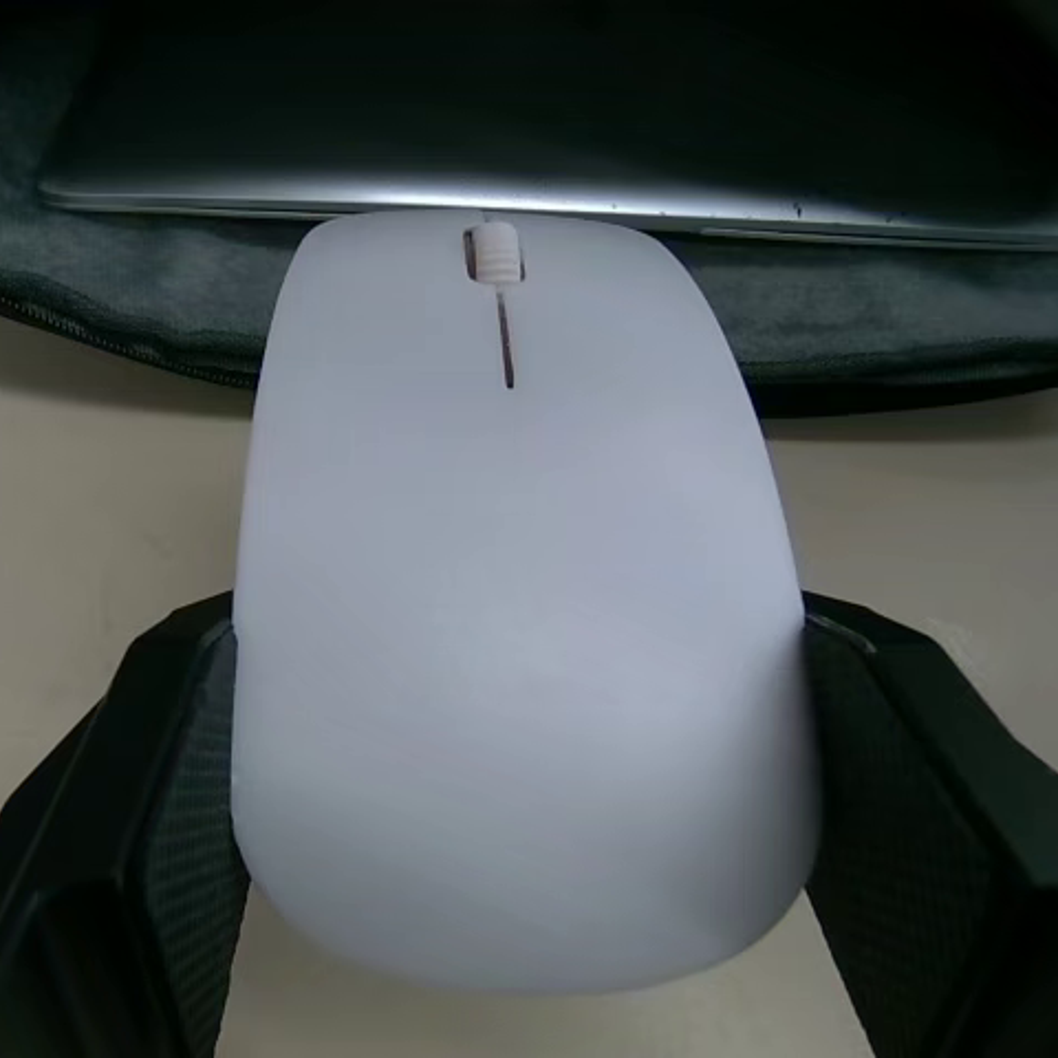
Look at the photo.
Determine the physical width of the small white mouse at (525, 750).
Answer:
Approximately 0.053 meters.
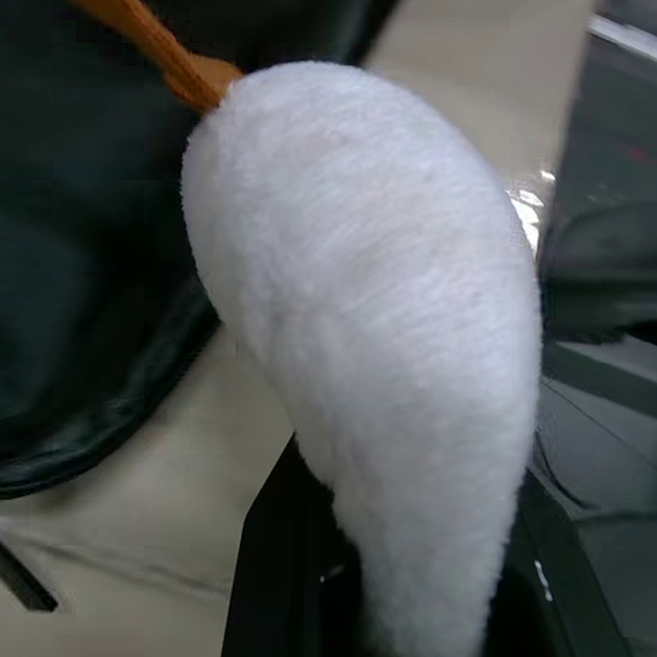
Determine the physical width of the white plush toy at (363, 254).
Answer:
Approximately 0.030 meters.
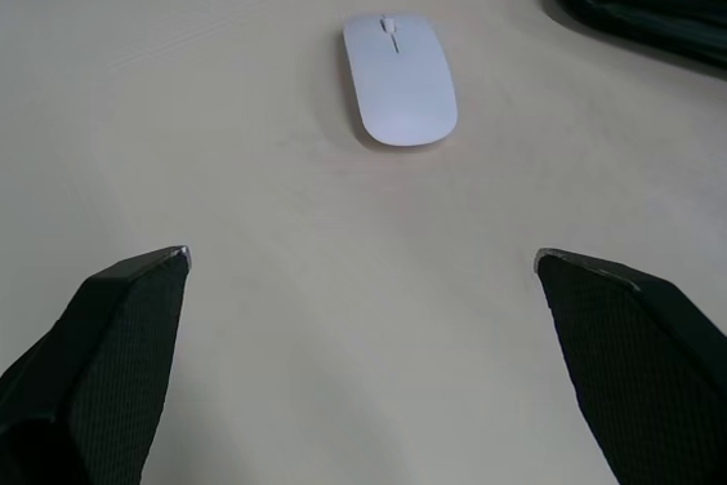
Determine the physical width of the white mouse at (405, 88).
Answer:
Approximately 0.055 meters.
